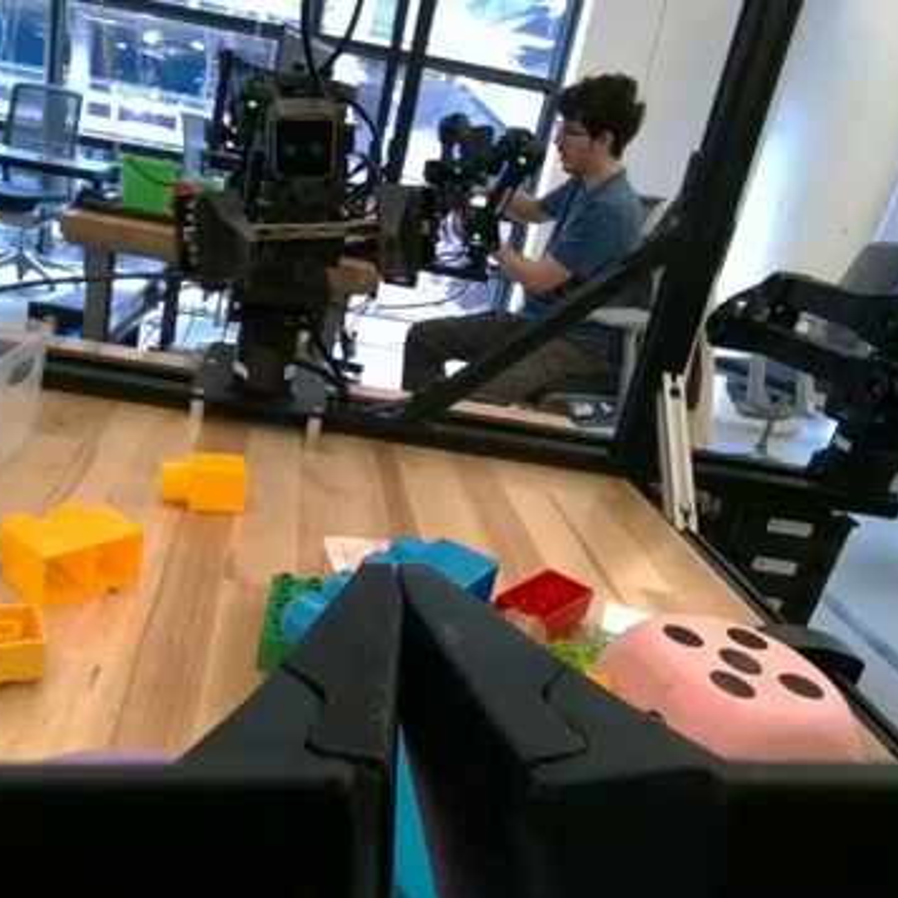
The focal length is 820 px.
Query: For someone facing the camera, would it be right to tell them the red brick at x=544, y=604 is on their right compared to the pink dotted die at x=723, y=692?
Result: yes
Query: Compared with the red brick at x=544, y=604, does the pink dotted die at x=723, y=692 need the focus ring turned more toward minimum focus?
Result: yes
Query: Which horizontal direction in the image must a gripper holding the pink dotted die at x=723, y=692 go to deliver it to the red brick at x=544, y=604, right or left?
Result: left
